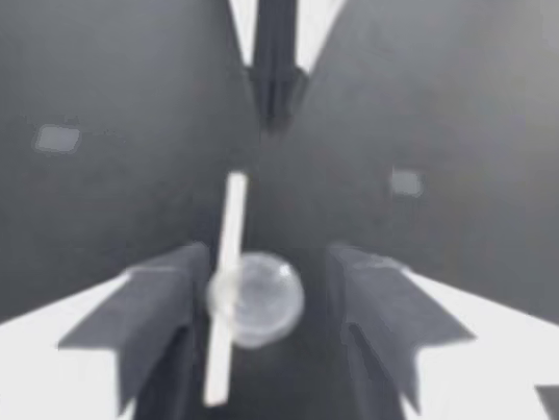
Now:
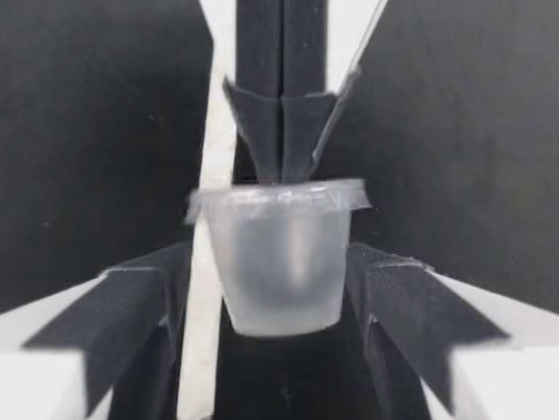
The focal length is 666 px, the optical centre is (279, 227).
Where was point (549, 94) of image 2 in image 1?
[404, 245]
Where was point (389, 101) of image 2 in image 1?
[318, 247]
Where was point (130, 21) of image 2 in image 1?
[182, 205]
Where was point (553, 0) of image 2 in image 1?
[406, 198]
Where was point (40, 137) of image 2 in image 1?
[135, 261]
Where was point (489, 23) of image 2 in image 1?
[372, 209]
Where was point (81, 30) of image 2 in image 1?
[157, 210]
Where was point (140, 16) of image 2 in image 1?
[187, 203]
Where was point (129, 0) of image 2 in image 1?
[182, 195]
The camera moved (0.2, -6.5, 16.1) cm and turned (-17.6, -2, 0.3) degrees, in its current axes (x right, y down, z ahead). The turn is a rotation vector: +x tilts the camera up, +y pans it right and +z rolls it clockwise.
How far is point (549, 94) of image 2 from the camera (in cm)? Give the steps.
Same point in image 1: (404, 245)
Lens distortion: small
With the camera's turn undone = (404, 245) rotated by (17.6, 2, -0.3) degrees = (434, 34)
Shift in x = 434 - 549 = -115 px
Pixels from centre = 434 - 279 = 155 px
Depth = (focal length × move right - pixels from centre × move ahead) / shift = (666 × 0.2 - 155 × 16.1) / (-115) = (133.2 - 2495.5) / (-115) = -2362.3 / (-115) = 20.5 cm
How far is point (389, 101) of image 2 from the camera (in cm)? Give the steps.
Same point in image 1: (318, 247)
Lens distortion: small
With the camera's turn undone = (318, 247) rotated by (17.6, 2, -0.3) degrees = (343, 37)
Shift in y = 37 - 101 = -64 px
Pixels from centre = 37 - 227 = -190 px
Depth = (focal length × move down - pixels from centre × move ahead) / shift = (666 × (-6.5) - (-190) × 16.1) / (-64) = (-4329 - (-3059)) / (-64) = -1270 / (-64) = 19.8 cm
